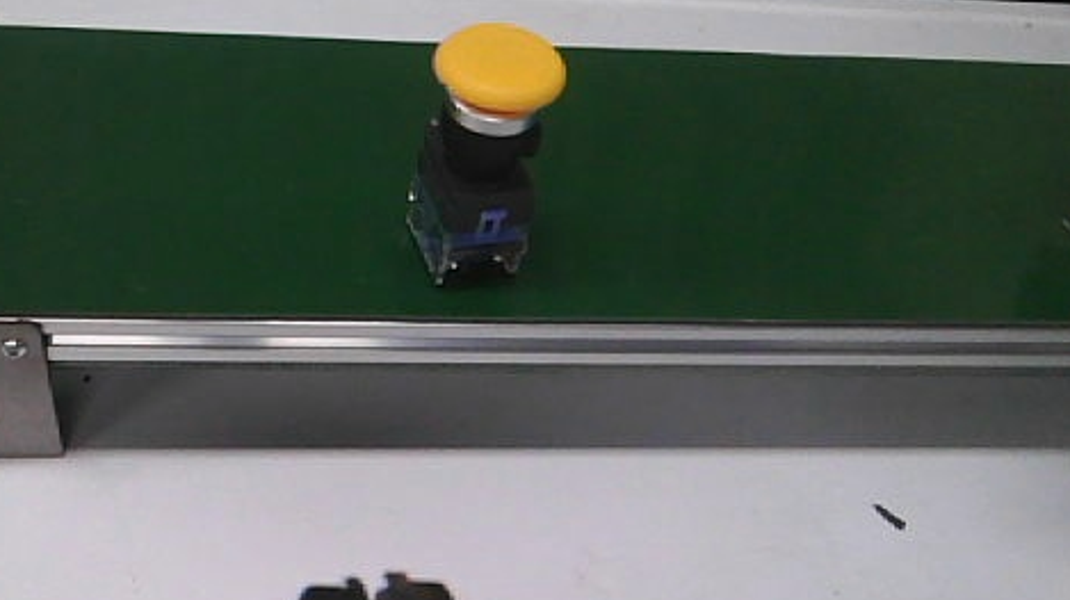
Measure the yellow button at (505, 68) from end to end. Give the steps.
Real span ≈ 3.8 cm
Endpoints: (434, 68), (564, 68)
Span in the image = 564 - 434 = 130 px
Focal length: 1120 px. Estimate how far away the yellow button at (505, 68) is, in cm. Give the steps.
Depth = focal length × real span / span in the image = 1120 × 3.8 / 130 = 32.7 cm
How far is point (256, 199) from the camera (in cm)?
38.4
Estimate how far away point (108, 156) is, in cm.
39.1
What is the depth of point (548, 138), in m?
0.42
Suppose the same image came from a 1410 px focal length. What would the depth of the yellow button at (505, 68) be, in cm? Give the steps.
Depth = focal length × real span / span in the image = 1410 × 3.8 / 130 = 41.2 cm
